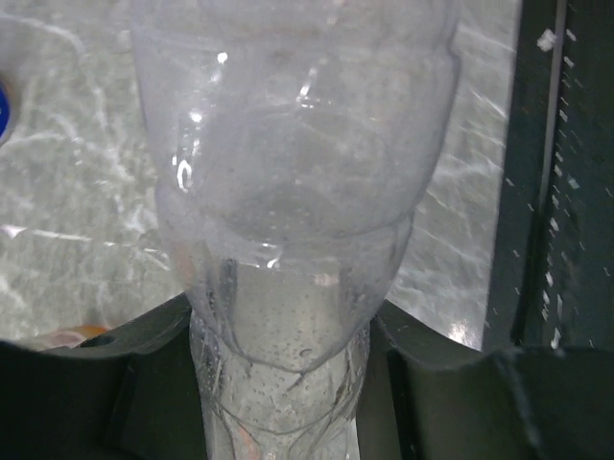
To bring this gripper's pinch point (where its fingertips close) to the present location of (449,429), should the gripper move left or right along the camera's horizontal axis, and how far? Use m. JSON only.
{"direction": "right", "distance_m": 0.025}

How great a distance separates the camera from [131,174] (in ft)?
1.088

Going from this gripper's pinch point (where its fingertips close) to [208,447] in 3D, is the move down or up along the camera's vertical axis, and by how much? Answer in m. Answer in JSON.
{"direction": "down", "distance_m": 0.046}

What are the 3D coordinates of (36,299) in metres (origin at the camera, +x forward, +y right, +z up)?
(0.335, -0.243, -0.061)

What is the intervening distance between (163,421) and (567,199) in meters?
0.290

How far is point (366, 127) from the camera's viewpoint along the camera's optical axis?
0.280 meters

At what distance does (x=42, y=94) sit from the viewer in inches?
14.27

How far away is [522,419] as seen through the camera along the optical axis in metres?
0.034

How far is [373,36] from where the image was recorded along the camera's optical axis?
28.7 cm

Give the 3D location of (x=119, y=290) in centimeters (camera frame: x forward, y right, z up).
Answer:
(32.1, -16.0, -5.0)

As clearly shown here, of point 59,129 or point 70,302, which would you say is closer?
point 70,302

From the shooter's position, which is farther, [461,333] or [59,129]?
[59,129]

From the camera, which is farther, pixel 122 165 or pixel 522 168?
pixel 122 165

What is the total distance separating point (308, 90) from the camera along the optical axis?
28.5cm

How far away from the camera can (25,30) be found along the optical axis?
37.7 centimetres

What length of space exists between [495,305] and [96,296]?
0.323 m

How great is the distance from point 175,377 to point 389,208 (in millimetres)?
221

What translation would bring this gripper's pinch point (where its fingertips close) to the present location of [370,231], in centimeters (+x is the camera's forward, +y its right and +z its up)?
(12.6, 5.4, 1.8)

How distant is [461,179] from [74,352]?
0.270 metres

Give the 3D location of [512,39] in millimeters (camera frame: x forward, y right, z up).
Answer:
(283, 158, 147)

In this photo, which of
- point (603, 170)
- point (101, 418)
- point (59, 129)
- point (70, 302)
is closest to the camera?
point (101, 418)

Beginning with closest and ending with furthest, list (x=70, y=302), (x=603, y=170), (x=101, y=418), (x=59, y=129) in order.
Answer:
(x=101, y=418) < (x=603, y=170) < (x=70, y=302) < (x=59, y=129)

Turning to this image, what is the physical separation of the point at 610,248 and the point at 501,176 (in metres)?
0.085

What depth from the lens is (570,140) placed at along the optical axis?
0.266 m

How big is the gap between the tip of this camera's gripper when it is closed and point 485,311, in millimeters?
181

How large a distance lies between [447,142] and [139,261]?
0.882 ft

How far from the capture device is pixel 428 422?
0.187ft
